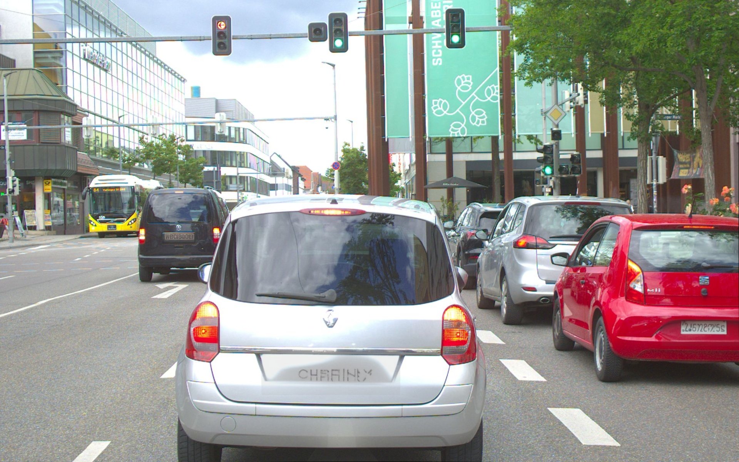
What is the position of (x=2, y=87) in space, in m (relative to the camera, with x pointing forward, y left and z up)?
(73.01, 20.20, 7.64)

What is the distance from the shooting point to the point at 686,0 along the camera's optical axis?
23650mm

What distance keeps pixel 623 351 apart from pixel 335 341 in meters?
4.82

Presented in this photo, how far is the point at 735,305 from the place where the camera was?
11.0 meters

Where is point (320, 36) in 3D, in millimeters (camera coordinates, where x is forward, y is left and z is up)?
(34551, 1220, 4937)

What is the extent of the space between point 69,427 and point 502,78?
2255 inches

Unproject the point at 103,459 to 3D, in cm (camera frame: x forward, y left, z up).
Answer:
(782, 156, -137)

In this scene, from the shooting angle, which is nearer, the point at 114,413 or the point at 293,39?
the point at 114,413

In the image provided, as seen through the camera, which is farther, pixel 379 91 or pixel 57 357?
pixel 379 91

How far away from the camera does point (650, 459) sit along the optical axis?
8124mm

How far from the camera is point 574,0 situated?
24482mm

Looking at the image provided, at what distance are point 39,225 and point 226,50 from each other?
41.9 m

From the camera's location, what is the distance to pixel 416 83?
64.8m

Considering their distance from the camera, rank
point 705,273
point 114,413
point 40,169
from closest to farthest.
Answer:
point 114,413
point 705,273
point 40,169

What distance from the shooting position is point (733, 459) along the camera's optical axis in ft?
26.7

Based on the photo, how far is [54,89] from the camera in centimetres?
7276

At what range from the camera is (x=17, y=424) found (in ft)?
29.8

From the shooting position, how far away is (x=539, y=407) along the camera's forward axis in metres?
9.84

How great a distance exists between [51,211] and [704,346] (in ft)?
216

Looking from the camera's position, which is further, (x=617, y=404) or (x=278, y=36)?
(x=278, y=36)

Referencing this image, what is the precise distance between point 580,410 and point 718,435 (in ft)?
4.36

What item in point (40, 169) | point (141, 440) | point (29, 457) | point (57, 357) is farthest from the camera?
point (40, 169)

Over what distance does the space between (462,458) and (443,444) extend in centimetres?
20
